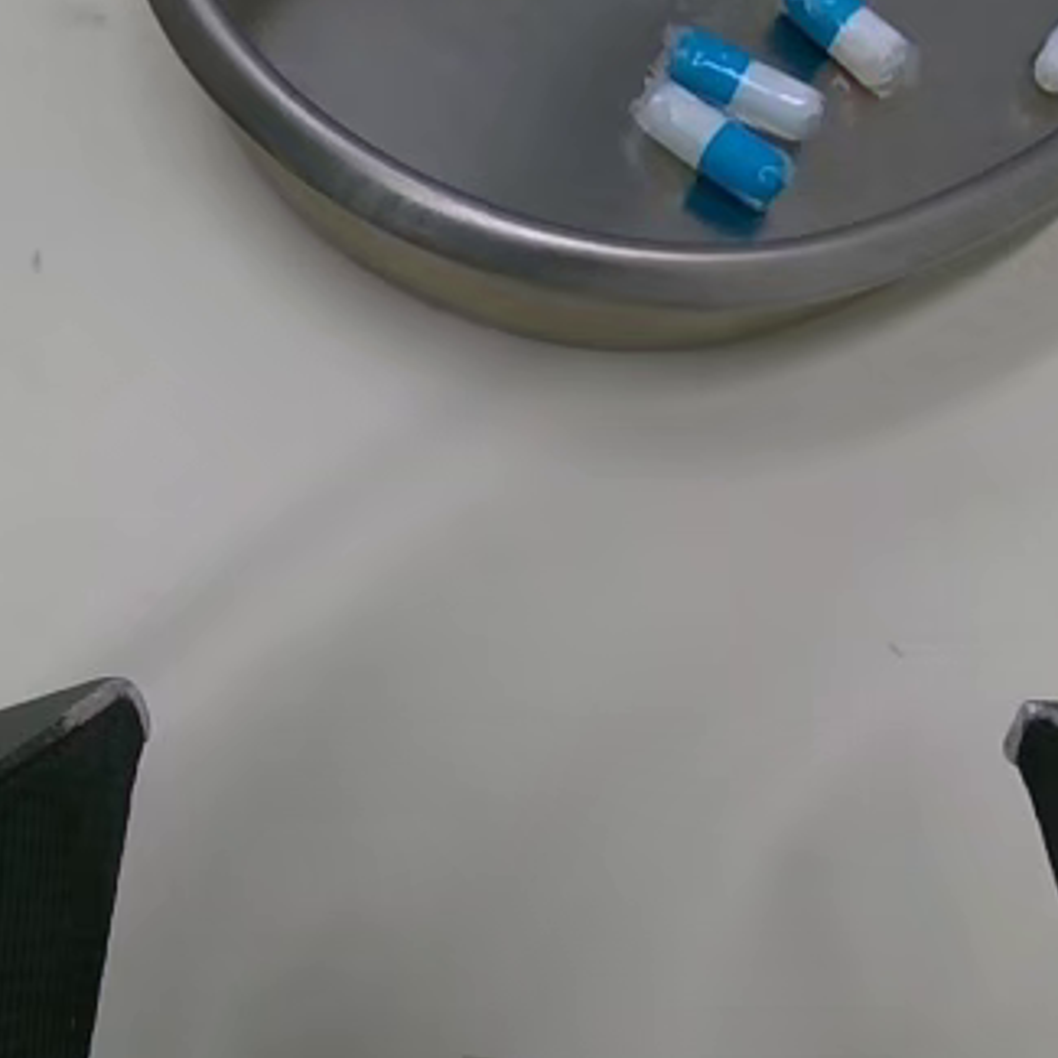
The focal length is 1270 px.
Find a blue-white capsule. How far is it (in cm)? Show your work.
Location: (708, 66)
Endpoints: (666, 46), (819, 126)
Size in pixels = sqrt((819 - 666)^2 + (126 - 46)^2) = 173 px
Physical size: about 2.3 cm
Depth = focal length * physical size / size in pixels = 1270 * 2.3 / 173 = 16.9 cm
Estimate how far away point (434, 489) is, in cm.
15.2
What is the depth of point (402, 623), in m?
0.145
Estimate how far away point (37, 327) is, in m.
0.154
